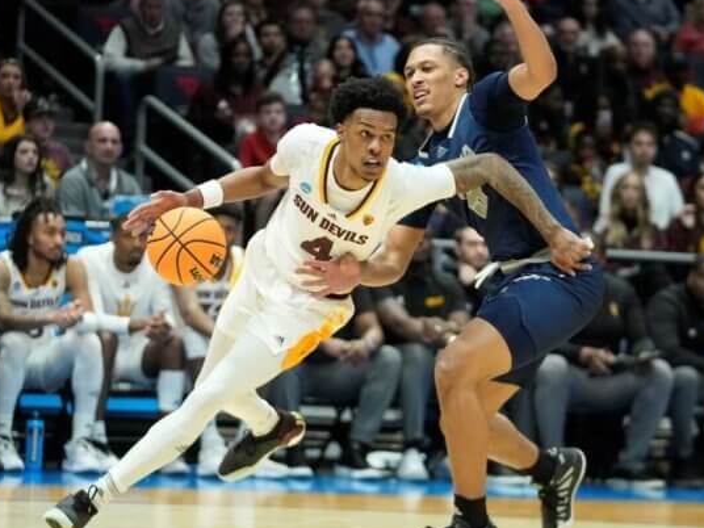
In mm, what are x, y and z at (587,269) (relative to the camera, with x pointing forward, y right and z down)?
(6675, 963, 24)

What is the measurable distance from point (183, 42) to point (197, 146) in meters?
1.21

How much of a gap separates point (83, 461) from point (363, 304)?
2.35m

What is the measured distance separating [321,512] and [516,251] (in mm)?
2400

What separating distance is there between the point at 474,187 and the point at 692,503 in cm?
493

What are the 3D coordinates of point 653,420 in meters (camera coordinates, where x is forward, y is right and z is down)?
(11.95, 2.20, 1.15)

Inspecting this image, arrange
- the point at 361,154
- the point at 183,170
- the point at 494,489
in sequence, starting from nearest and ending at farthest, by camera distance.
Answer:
the point at 361,154 → the point at 494,489 → the point at 183,170

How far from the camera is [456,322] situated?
11803 millimetres

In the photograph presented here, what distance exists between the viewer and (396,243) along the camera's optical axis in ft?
23.2

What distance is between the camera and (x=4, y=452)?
34.3 feet

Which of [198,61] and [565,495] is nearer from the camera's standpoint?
[565,495]

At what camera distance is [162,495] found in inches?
362

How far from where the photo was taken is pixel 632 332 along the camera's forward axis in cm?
1226

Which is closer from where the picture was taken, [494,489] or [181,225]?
[181,225]

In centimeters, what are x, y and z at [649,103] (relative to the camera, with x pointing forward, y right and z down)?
(1543, 281, -152)

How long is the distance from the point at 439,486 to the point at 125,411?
2.25m

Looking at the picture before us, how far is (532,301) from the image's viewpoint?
6.43 metres

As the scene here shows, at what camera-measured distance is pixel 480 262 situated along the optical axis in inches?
474

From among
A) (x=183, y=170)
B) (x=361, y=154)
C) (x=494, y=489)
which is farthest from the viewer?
(x=183, y=170)

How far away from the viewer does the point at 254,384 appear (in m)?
6.64

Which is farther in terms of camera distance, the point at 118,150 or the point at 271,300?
the point at 118,150

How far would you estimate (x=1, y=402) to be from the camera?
10.5 metres

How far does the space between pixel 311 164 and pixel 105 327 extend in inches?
179
